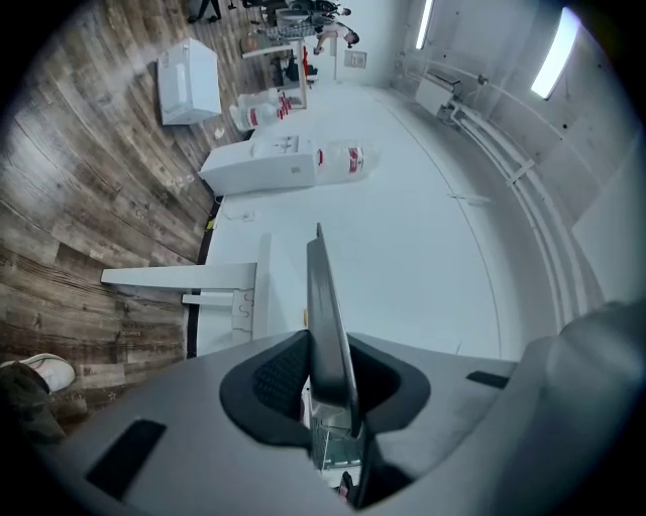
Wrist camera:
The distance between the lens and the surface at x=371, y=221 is 1.010 meters.
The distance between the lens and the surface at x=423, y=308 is 0.796 meters.
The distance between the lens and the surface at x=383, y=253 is 0.924 meters.
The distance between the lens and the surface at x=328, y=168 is 1.015 meters.
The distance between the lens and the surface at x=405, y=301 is 0.813 meters.
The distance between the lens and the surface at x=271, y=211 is 1.024 meters.
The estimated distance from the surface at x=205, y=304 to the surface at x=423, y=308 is 1.300 meters.
